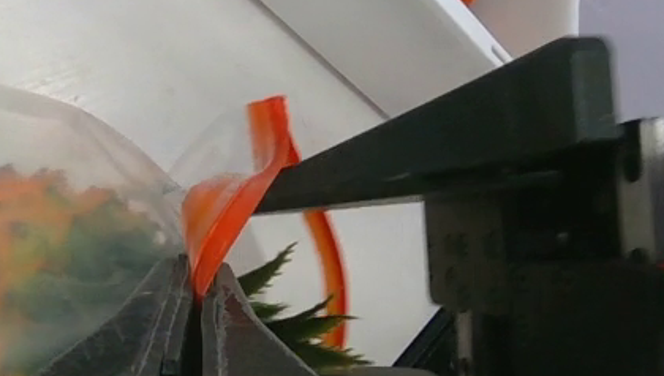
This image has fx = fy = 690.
Between the spot at 51,166 and the spot at 441,302, the one lying at greater depth is the spot at 51,166.
Between the spot at 451,180 and the spot at 299,288, the one lying at greater depth is the spot at 299,288.
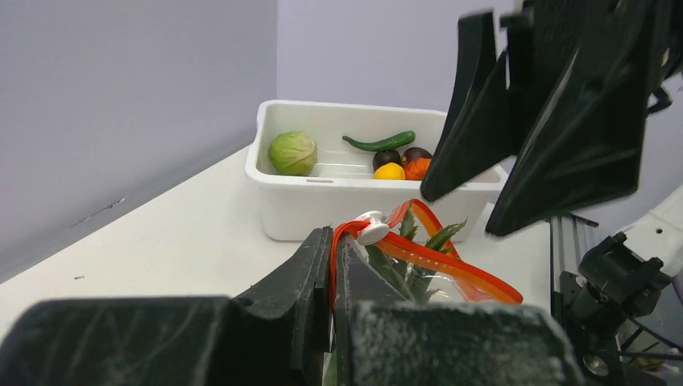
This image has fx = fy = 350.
Between the spot at 163,20 and the spot at 237,126, the one lying at greater depth is the spot at 237,126.
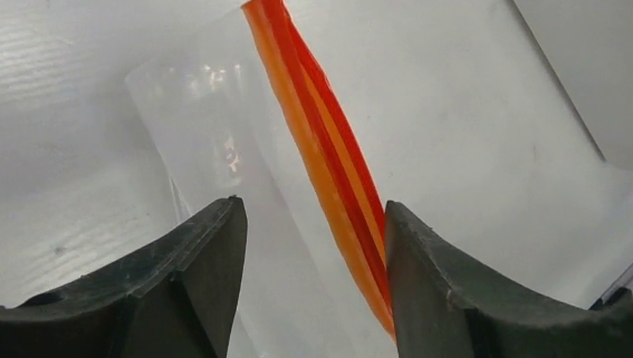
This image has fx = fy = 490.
Between the spot at 109,7 and the spot at 353,7, the one lying at greater depth is the spot at 353,7.
